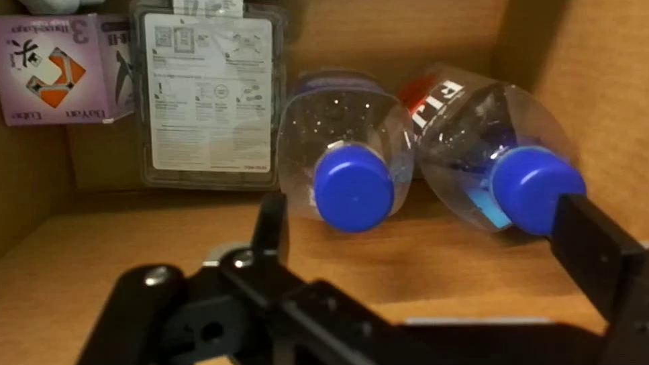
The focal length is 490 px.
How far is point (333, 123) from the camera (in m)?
0.218
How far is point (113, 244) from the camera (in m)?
0.285
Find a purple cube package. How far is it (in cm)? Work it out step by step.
Location: (59, 56)
Opposite edges: (57, 16), (60, 123)
Size in pixels = √((60 − 57)² + (123 − 16)²) = 107 px
Actual size ≈ 6.0 cm
Distance = focal length × actual size / size in pixels = 490 × 6.0 / 107 = 27.5 cm
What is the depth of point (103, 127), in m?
0.346
